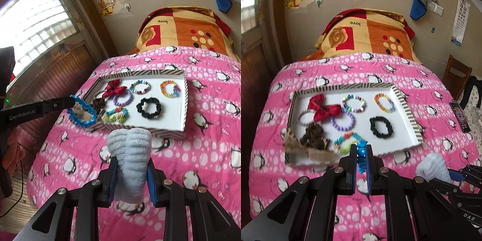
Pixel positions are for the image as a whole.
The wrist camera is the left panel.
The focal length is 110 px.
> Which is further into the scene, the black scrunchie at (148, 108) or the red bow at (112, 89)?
The red bow.
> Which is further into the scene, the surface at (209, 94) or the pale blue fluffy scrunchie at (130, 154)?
The surface at (209, 94).
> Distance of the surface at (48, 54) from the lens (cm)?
44.0 centimetres.
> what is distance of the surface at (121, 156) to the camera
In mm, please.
111 millimetres.
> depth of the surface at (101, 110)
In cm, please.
34.5 centimetres.
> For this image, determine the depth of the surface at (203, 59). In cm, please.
31.3 centimetres.
